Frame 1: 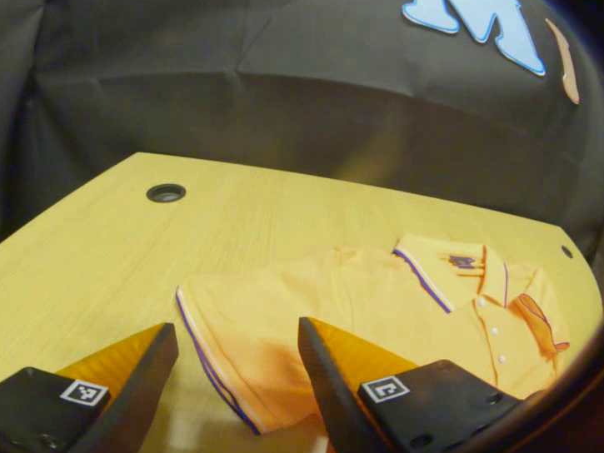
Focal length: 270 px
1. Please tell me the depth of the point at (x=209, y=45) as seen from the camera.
344 mm
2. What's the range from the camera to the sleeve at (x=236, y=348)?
165 mm
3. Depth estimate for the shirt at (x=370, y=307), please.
214 mm
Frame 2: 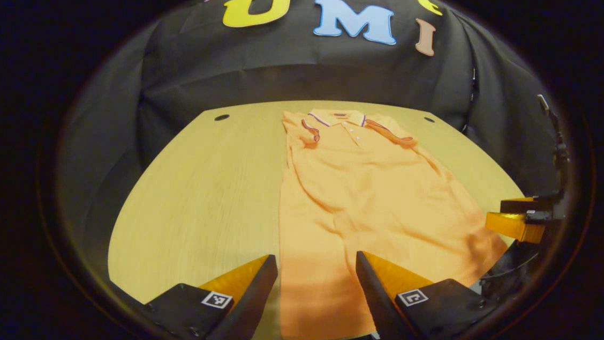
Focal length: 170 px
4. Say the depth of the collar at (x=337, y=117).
506 mm
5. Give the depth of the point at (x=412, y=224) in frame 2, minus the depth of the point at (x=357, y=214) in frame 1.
-155 mm
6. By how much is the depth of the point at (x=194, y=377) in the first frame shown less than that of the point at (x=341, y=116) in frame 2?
375 mm
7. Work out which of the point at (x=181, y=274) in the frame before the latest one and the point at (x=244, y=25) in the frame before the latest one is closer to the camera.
the point at (x=181, y=274) in the frame before the latest one
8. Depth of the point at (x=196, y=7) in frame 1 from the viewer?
294 mm
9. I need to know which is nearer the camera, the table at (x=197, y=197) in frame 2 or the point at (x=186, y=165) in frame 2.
the table at (x=197, y=197) in frame 2
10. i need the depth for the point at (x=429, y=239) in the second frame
176 mm
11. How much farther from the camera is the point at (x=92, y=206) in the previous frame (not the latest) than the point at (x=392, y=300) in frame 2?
202 mm
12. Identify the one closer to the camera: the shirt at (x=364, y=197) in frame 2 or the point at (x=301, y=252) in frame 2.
the point at (x=301, y=252) in frame 2
